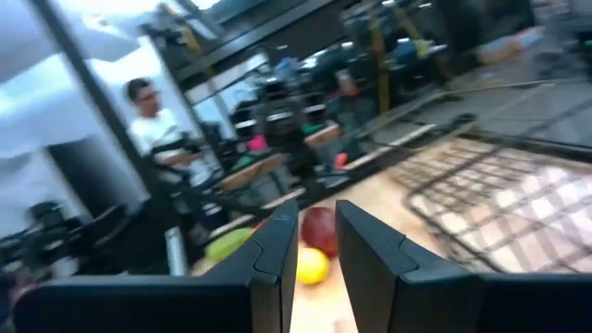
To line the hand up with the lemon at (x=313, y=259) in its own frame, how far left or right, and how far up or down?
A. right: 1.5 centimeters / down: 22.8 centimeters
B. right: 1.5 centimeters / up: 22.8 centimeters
A.
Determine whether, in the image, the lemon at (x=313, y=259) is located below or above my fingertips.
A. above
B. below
B.
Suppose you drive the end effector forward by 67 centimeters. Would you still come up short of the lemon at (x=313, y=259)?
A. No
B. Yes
A.
